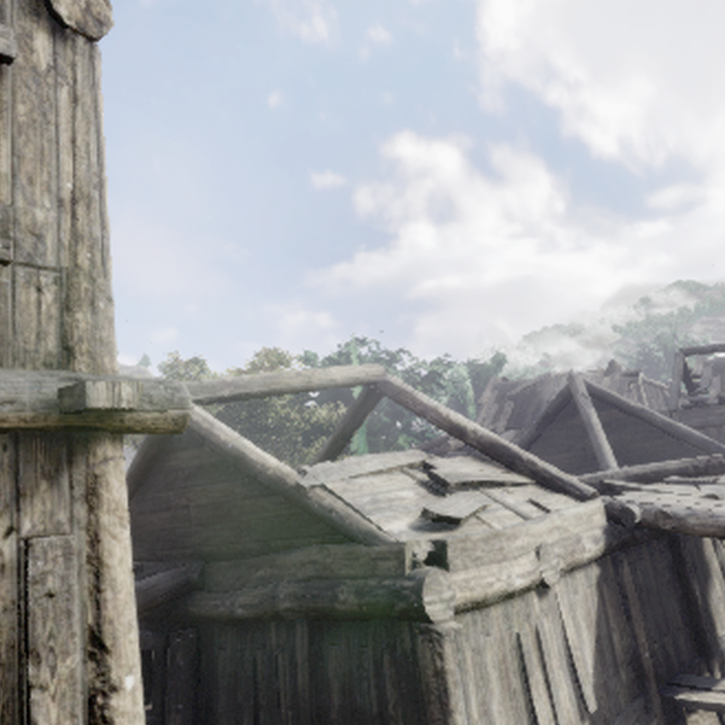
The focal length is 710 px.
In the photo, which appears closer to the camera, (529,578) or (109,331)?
(109,331)

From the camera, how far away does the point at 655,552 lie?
43.0 ft

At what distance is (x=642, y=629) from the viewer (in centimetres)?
1179

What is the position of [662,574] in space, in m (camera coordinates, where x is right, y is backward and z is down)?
(5.43, -13.05, 3.73)

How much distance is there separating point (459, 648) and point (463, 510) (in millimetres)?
2123

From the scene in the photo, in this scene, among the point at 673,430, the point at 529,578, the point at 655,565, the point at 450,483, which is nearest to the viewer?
the point at 529,578

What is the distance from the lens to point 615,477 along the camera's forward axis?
50.4ft

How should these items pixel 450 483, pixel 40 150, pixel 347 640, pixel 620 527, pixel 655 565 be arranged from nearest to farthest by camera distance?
pixel 40 150, pixel 347 640, pixel 450 483, pixel 620 527, pixel 655 565

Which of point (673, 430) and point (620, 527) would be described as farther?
point (673, 430)

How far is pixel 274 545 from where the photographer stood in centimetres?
1055

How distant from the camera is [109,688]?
359 centimetres

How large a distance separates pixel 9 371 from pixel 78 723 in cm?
163

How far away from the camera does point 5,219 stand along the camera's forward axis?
145 inches

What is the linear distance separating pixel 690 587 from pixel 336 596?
7740 millimetres

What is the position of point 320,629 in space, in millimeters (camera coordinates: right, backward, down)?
(-497, -9630, 3345)

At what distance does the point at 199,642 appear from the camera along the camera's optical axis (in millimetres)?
11379

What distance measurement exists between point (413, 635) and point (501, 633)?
4.74 ft

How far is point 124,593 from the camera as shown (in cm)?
374

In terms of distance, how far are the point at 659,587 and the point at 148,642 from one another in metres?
8.68

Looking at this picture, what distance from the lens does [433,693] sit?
26.8 feet

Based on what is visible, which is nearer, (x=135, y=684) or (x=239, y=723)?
(x=135, y=684)

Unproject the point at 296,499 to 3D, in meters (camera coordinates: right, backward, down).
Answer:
(-0.87, -10.06, 1.81)

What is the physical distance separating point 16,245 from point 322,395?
125 ft
